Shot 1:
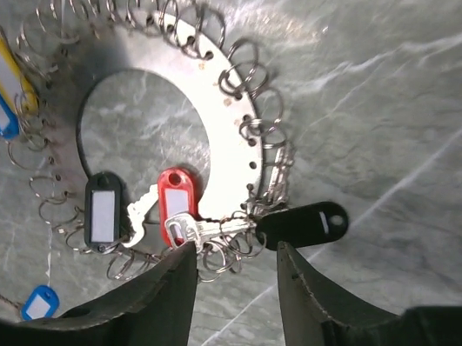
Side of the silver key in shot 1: left.
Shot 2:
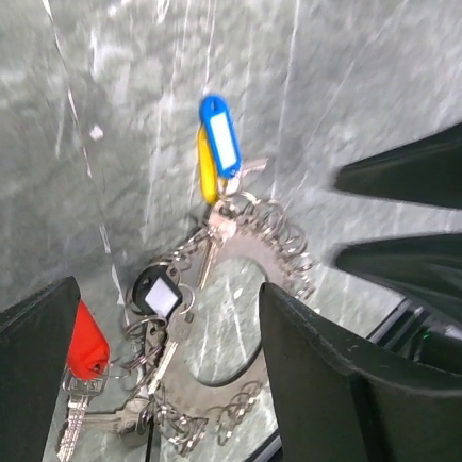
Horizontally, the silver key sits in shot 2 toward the left.
